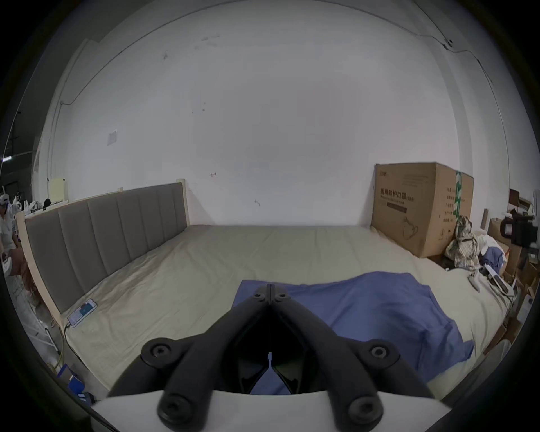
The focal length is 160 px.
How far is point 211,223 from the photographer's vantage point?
1242 millimetres

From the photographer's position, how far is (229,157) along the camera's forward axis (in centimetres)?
110.4

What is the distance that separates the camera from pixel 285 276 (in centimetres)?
56.4

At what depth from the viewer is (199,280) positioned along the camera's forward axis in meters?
0.523

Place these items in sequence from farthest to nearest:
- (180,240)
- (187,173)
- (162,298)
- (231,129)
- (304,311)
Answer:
(187,173)
(231,129)
(180,240)
(162,298)
(304,311)

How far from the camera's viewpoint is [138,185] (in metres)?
1.205

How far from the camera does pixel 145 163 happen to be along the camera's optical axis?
1.147m

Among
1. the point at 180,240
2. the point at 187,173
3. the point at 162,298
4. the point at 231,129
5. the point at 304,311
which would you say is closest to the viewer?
the point at 304,311

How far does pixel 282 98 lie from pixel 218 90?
1.719ft

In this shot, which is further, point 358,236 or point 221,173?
point 221,173

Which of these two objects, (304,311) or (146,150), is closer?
(304,311)

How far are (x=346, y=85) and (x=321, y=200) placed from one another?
0.976 meters

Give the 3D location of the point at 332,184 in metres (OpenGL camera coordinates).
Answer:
(0.460, 0.236, -1.103)

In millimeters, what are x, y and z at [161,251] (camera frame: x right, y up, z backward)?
(-595, -192, -731)

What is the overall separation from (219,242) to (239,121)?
2.856 ft

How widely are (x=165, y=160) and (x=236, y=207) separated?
772 millimetres

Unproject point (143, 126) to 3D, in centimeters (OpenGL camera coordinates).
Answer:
(-123.1, 87.4, -105.6)

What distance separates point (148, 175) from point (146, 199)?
2.230ft

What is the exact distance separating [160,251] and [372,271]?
1.042 m

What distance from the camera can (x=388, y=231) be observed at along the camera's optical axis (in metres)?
0.904

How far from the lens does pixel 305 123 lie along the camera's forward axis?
1002 millimetres

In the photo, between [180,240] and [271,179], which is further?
[271,179]

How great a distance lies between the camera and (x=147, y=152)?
1120mm
